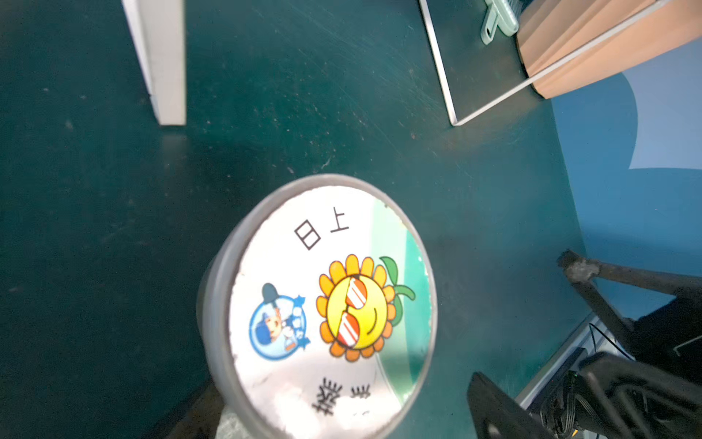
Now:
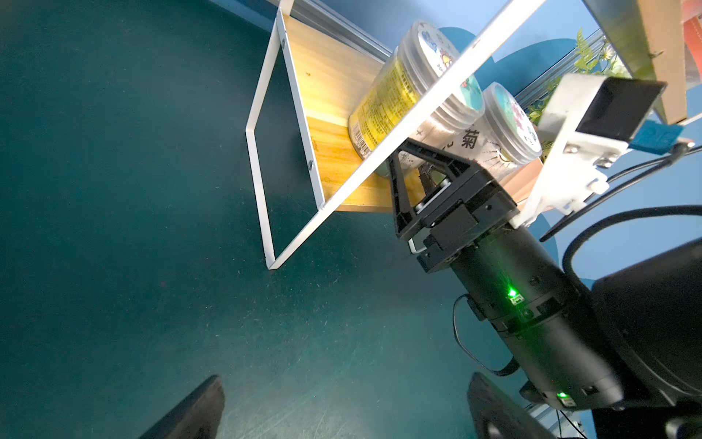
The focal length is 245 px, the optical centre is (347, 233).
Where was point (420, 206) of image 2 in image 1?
moved
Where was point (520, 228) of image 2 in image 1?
moved
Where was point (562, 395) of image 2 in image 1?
moved
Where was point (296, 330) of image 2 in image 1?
hidden
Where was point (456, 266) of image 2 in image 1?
moved
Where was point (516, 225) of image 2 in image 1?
moved
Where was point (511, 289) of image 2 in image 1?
moved
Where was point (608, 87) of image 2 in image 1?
moved
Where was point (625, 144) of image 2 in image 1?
moved
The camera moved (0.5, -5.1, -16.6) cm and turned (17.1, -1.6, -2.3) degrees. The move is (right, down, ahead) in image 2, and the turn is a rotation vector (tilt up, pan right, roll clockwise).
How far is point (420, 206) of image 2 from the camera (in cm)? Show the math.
In image 1: it moved, so can't triangulate
Depth ≈ 15.9 cm
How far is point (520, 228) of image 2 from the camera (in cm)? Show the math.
In image 1: it moved, so can't triangulate
Depth ≈ 15.0 cm
